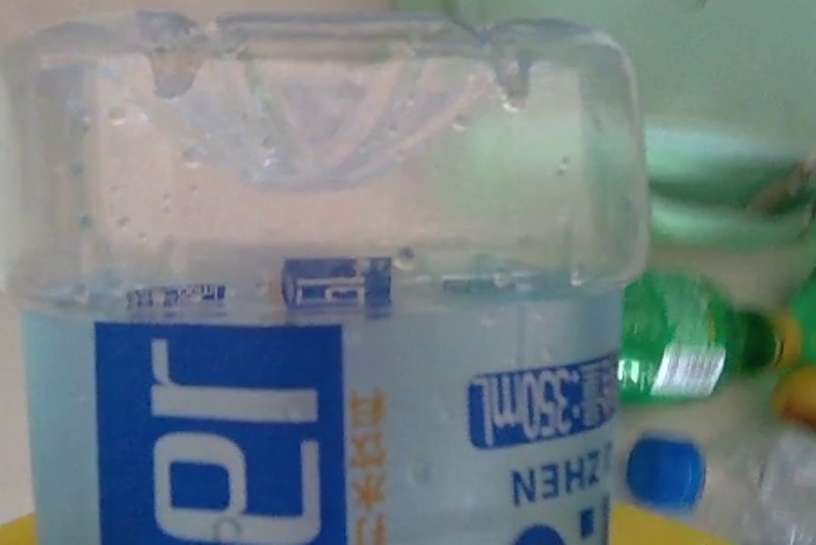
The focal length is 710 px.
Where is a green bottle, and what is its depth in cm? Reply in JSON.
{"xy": [688, 341], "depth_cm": 28.4}
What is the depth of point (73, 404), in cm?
6.1
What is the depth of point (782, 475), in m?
0.28
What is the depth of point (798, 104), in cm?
30.9
